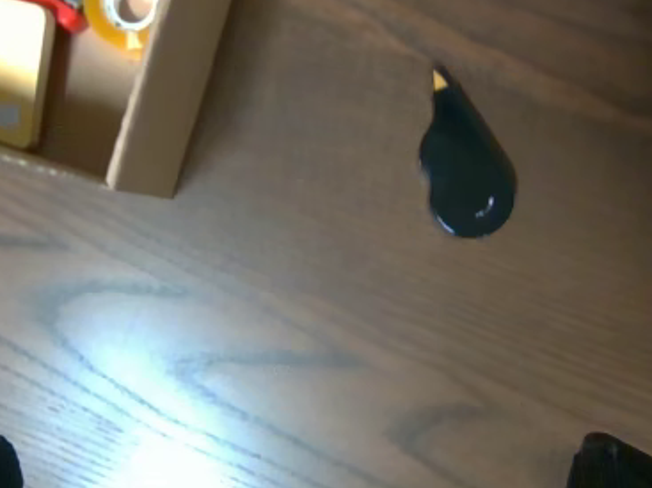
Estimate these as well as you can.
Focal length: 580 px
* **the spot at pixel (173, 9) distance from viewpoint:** 25.3 centimetres
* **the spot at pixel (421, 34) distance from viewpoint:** 34.5 centimetres
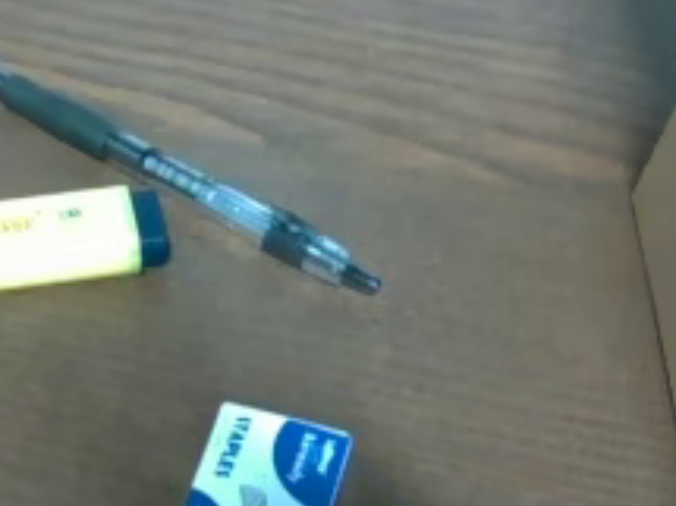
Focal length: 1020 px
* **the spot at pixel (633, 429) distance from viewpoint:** 26.3 centimetres
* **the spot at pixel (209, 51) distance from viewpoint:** 33.9 centimetres
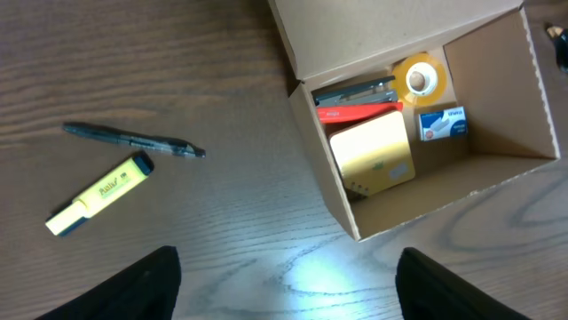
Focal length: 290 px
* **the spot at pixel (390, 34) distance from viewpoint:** 21.9 centimetres
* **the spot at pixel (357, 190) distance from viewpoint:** 31.3 centimetres
